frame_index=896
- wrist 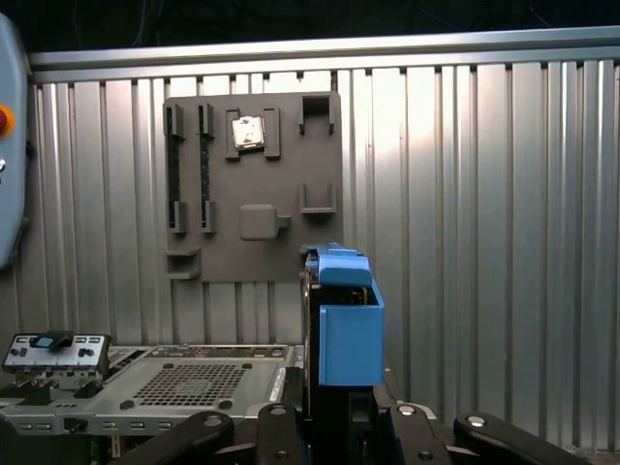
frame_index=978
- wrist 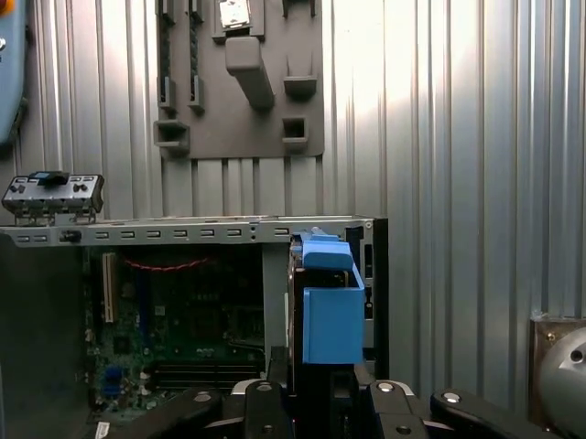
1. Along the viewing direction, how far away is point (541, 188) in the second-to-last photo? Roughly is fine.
440 mm
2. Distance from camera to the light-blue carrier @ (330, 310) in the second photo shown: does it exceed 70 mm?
Yep
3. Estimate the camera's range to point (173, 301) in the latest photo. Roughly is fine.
452 mm
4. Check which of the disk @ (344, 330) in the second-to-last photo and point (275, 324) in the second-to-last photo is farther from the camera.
Point (275, 324) in the second-to-last photo
